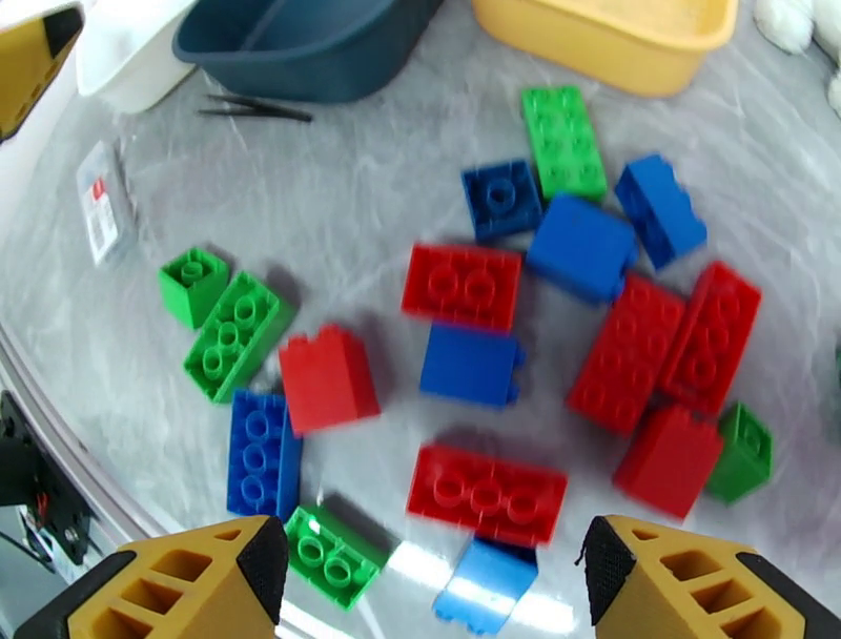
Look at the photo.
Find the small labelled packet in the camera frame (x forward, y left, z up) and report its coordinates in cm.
25.0, 24.6, 9.1
